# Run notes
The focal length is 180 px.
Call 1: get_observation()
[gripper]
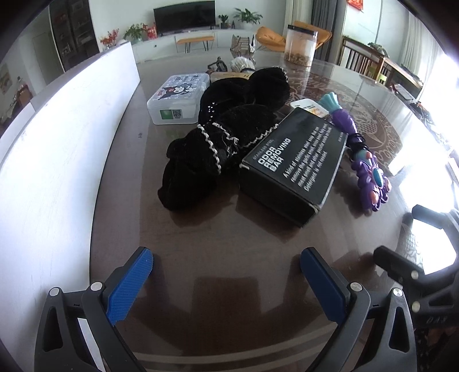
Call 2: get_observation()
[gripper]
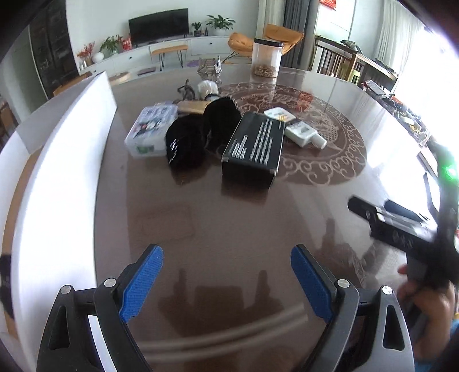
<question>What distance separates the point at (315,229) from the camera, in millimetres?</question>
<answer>In this image, the depth of the point at (315,229) is roughly 180 millimeters.</answer>
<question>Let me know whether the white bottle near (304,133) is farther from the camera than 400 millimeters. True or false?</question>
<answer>False.</answer>
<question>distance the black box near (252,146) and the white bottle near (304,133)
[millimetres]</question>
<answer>The vector from the black box near (252,146) to the white bottle near (304,133) has a length of 112 millimeters.</answer>
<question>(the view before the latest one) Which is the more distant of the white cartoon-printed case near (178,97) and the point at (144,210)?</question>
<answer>Looking at the white cartoon-printed case near (178,97) and the point at (144,210), the one further back is the white cartoon-printed case near (178,97).</answer>
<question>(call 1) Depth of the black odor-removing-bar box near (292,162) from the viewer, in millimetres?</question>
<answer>The range from the camera to the black odor-removing-bar box near (292,162) is 112 millimeters.</answer>
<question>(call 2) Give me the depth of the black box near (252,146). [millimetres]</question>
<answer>The black box near (252,146) sits 191 millimeters from the camera.</answer>
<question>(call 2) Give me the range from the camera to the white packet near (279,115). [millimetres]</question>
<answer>The camera's distance to the white packet near (279,115) comes out to 266 millimeters.</answer>
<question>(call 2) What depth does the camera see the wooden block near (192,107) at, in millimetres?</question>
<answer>The range from the camera to the wooden block near (192,107) is 253 millimeters.</answer>
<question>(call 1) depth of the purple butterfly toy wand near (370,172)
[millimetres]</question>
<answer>The range from the camera to the purple butterfly toy wand near (370,172) is 125 millimeters.</answer>
